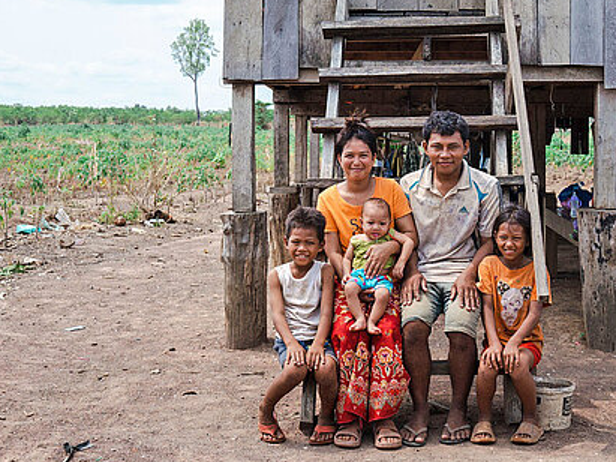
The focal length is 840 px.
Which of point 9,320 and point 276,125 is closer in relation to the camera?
point 9,320

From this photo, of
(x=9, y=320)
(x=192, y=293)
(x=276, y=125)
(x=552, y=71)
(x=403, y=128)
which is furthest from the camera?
(x=276, y=125)

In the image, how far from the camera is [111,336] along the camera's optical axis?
7.04 meters

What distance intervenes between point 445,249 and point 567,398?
100cm

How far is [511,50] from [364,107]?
4.49 m

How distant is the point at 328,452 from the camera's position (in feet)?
13.3

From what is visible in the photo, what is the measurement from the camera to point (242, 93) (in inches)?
252

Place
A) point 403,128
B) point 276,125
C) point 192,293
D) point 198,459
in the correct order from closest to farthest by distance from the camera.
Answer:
1. point 198,459
2. point 403,128
3. point 192,293
4. point 276,125

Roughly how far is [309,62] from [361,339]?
8.89 ft

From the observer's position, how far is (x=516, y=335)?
402cm

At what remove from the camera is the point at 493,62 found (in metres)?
5.41

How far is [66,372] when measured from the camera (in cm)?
589

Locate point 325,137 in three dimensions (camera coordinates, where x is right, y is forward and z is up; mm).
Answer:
(115, 5226, 582)

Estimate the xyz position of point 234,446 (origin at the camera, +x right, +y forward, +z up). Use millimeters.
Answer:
(-355, 4181, -1057)

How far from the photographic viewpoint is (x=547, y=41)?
592 centimetres

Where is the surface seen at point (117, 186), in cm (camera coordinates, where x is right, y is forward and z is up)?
(-405, 1868, 95)

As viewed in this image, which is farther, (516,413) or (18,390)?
(18,390)

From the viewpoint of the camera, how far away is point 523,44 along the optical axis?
19.4 feet

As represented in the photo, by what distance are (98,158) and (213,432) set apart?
1881cm

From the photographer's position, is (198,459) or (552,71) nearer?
(198,459)

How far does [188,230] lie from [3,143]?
921 inches

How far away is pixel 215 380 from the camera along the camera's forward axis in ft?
18.4

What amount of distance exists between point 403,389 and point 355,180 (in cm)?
110
